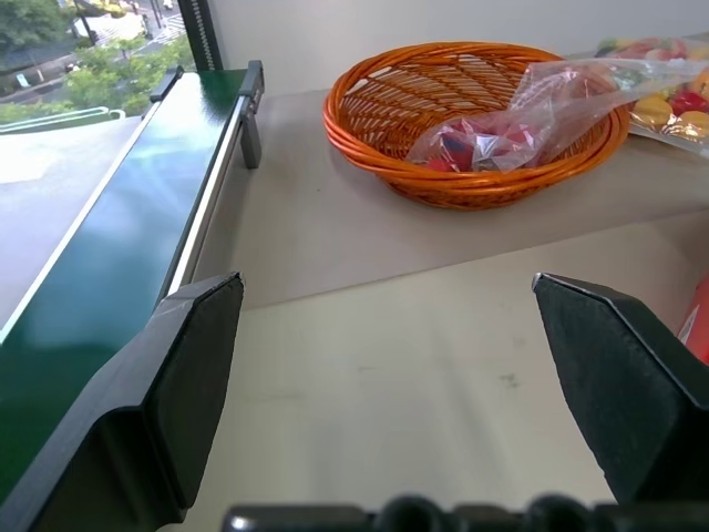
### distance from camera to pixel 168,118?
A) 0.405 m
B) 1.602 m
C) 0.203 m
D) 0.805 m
A) 0.405 m

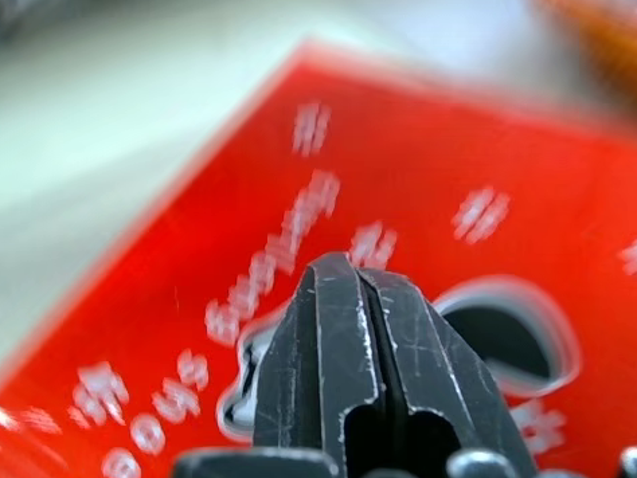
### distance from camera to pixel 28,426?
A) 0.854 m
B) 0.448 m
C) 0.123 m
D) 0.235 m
C) 0.123 m

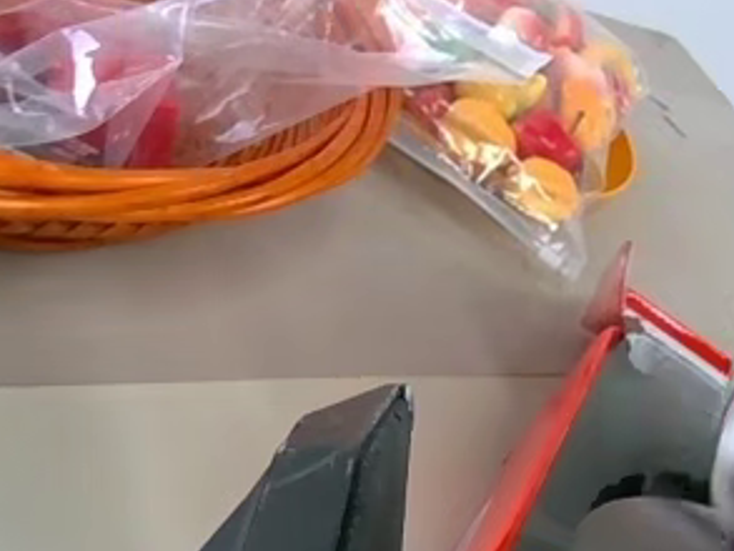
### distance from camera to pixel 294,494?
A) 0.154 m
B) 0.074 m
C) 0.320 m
B) 0.074 m

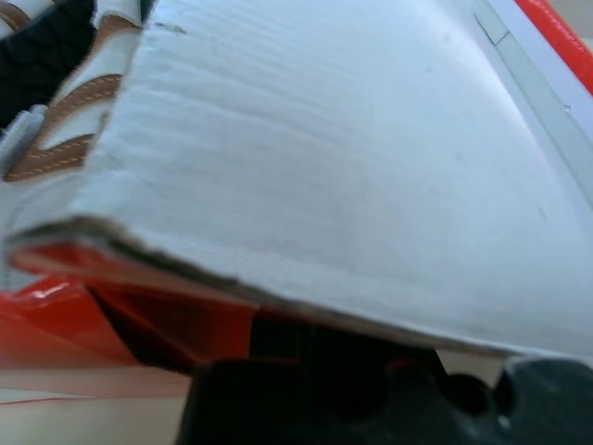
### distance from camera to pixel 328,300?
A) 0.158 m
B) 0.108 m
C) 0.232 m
B) 0.108 m

